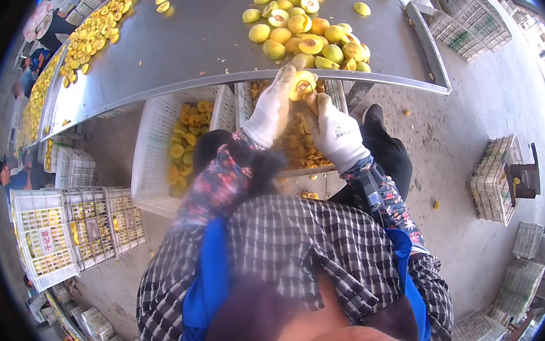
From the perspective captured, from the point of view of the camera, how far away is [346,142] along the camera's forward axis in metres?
0.32

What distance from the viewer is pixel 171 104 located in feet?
2.66

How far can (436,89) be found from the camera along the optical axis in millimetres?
350

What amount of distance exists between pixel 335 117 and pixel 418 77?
38.1 cm

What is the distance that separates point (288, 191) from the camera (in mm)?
823

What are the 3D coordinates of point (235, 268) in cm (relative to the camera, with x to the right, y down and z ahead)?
(-4.2, 10.5, 19.0)

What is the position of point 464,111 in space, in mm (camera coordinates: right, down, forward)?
(1156, -364, 702)

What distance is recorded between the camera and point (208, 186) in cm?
31.8

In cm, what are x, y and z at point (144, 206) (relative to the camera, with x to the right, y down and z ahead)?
(-49.6, 13.9, 62.6)

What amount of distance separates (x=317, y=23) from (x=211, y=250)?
56.9 centimetres

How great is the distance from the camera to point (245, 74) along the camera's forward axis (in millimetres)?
417

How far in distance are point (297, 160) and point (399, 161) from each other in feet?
1.22

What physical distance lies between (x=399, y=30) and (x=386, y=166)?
0.52 m

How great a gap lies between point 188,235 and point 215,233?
38 millimetres

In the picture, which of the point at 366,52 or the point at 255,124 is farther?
the point at 366,52

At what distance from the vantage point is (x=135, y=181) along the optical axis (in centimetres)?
66.9

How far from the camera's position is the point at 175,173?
0.86 metres

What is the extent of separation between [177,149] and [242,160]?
0.61 m

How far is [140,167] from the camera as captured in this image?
2.249 ft

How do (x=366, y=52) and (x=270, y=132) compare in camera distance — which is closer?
(x=270, y=132)
